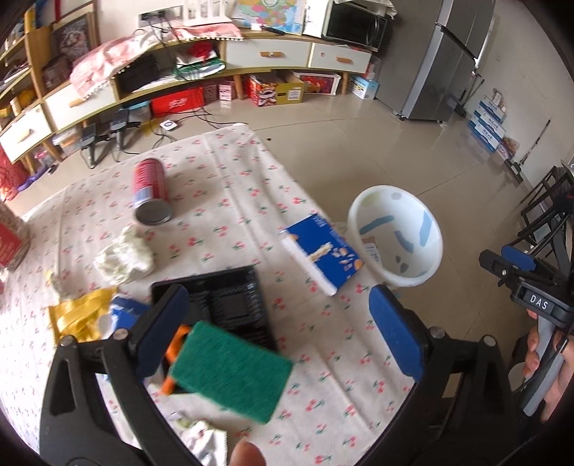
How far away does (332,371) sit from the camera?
0.625ft

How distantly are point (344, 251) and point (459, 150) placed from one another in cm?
185.2

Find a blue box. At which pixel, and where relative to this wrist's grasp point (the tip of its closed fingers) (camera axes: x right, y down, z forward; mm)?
(323, 251), offset (52, -6, 116)

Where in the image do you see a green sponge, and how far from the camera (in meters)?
(233, 373), 0.136 meters

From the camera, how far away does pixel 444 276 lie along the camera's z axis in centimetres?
63.0

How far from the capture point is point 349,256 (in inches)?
9.81

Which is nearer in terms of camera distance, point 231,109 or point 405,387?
point 405,387

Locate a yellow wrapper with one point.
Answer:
[79,315]

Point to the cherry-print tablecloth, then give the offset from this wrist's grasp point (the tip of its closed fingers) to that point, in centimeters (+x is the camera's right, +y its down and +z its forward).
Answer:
[223, 186], offset (-7.8, -9.0, 17.6)

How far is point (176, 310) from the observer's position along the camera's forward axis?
0.304 feet

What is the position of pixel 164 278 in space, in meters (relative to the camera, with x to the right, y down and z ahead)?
(-0.132, 0.062, 0.228)

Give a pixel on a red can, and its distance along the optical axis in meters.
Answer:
[150,190], 0.234 meters

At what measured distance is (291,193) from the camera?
324mm

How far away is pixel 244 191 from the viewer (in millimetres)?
306

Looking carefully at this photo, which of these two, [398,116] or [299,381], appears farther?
[398,116]

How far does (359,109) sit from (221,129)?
1.194 meters

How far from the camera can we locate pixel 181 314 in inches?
3.84

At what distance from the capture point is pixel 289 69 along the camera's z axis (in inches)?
42.73

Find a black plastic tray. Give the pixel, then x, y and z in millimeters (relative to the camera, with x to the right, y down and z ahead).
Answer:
(214, 296), at (-67, 77, 221)

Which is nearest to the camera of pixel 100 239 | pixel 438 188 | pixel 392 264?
pixel 100 239

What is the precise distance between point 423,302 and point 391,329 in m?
0.679

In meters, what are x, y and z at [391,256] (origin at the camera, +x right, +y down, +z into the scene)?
(0.264, 0.072, 0.461)

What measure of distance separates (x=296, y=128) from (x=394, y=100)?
903mm
